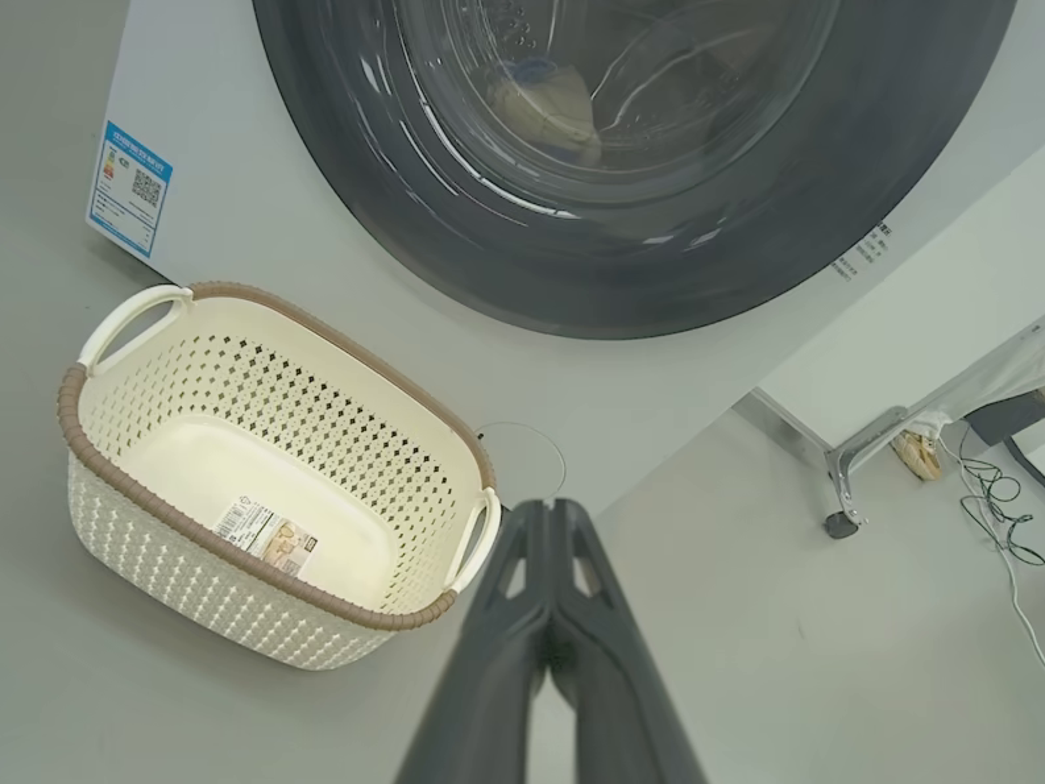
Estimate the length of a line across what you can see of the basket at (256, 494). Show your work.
Physical size ≈ 24.5 cm
Edges: (180, 613), (354, 345)
Size in the image = sqrt((354 - 180)^2 + (613 - 345)^2) = 320 px
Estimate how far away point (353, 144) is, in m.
0.48
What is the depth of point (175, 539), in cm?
37.9
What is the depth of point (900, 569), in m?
1.41
